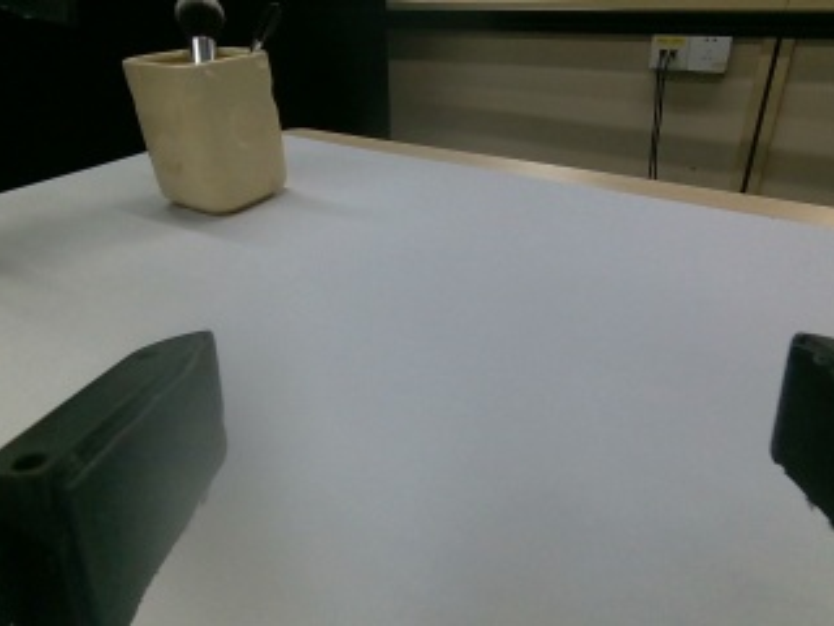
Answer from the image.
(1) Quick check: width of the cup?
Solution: Maybe 9.4 cm.
